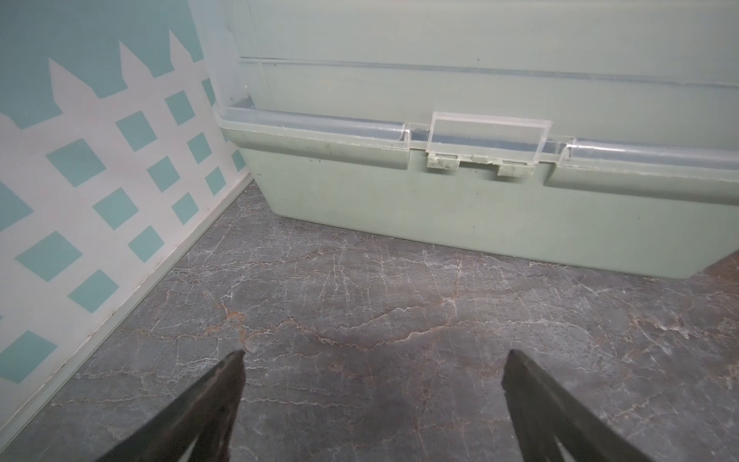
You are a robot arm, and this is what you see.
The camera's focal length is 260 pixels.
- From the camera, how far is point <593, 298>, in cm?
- Roughly 21.9cm
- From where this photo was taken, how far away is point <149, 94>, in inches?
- Roughly 10.8in
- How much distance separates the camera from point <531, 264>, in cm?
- Roughly 24.3cm
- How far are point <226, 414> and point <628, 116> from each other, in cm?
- Roughly 25.2cm
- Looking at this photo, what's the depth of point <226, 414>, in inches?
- Roughly 3.4in
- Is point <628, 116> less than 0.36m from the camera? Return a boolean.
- True
